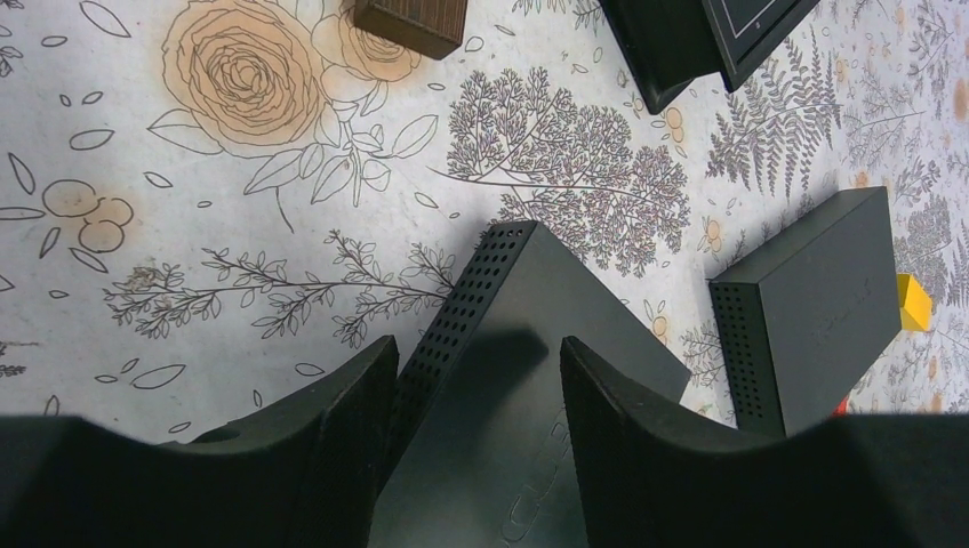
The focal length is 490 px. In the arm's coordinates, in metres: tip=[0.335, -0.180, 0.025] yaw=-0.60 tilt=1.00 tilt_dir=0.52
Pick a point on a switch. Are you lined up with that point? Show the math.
Switch: pixel (504, 378)
Where the gripper would land if lowered straight down: (479, 340)
Gap right in the image ≈ 0.005 m
Gap up in the image ≈ -0.011 m
Image right, in the arm's axes = (cos(yaw), sin(yaw)) = (cos(-0.60), sin(-0.60)) = (0.825, -0.565)
Image up, in the arm's axes = (-sin(yaw), cos(yaw)) = (0.565, 0.825)
Move = gap right × image right + gap up × image up = 0.005 × (0.825, -0.565) + (-0.011) × (0.565, 0.825) = (-0.002, -0.012) m
Target = tip + move = (0.335, -0.180) + (-0.002, -0.012) = (0.333, -0.192) m
Length of the move = √((-0.002)² + (-0.012)²) = 0.012 m
Lined up (within 0.02 m)? 0.012 < 0.02, so yes
